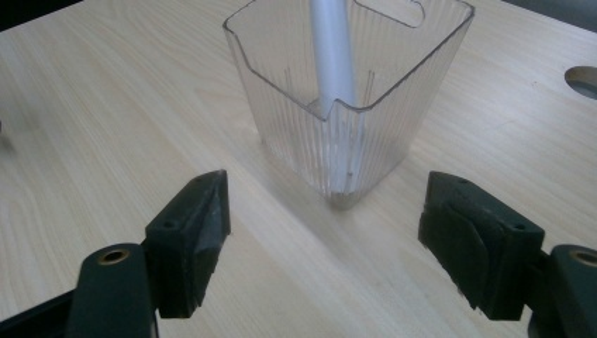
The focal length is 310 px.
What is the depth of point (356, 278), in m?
0.197
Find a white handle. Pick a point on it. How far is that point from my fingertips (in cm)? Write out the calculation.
Where the fingertips would meet: at (322, 186), depth ≈ 11.2 cm
White handle: at (332, 48), depth ≈ 18.3 cm
Ahead = object depth - fingertip depth = 18.3 - 11.2 = 7.1 cm
Right of the fingertips ≈ 1.2 cm
Down from the fingertips ≈ -7.8 cm
Distance = √(ahead² + right² + down²) = √(7.1² + 1.2² + (-7.8)²) = 10.6 cm
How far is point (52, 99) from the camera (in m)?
0.313
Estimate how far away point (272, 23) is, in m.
0.205
